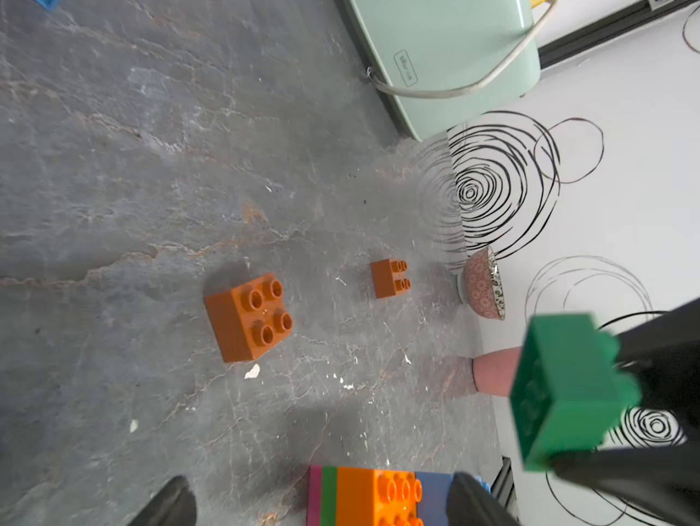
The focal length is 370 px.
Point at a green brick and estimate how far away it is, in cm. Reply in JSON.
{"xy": [571, 395], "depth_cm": 11.0}
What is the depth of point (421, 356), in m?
0.405
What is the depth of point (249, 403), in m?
0.181
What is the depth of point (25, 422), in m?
0.107
